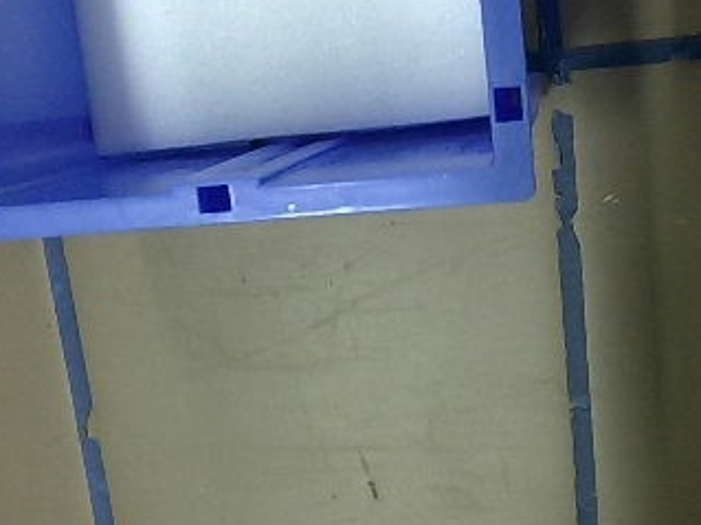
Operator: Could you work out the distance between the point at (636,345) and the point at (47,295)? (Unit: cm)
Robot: I get 25.8cm.
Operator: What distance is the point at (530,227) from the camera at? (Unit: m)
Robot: It's roughly 0.413m from the lens.
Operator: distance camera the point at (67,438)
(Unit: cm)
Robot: About 48.1cm from the camera.
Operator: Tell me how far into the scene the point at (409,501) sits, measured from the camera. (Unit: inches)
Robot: That's 17.7in.
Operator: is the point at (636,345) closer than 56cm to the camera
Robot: yes
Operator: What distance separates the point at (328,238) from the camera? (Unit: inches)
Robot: The depth is 17.1in.
